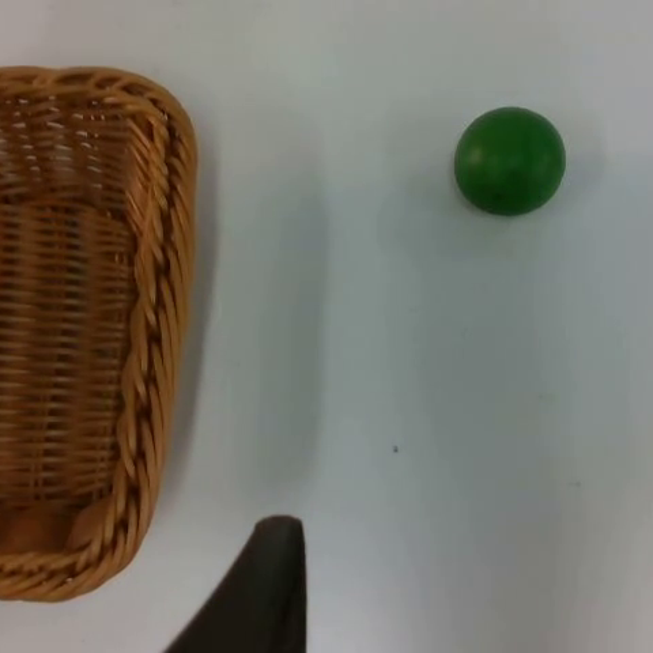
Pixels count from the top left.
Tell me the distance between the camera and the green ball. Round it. 0.33 m
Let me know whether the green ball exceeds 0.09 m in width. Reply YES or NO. NO
